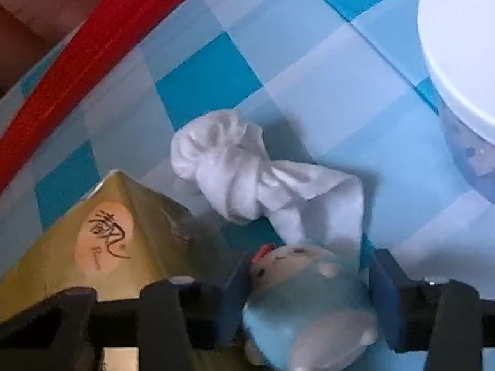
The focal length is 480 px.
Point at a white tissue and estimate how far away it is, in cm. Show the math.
Pixel: (310, 203)
Opposite edges: (175, 134), (360, 236)
Size in pixels = √((360 − 175)² + (236 − 134)²) = 211 px
Physical size ≈ 9.1 cm
Distance = focal length × physical size / size in pixels = 480 × 9.1 / 211 = 20.7 cm
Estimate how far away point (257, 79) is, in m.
0.258
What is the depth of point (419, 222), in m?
0.191
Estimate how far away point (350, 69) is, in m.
0.238
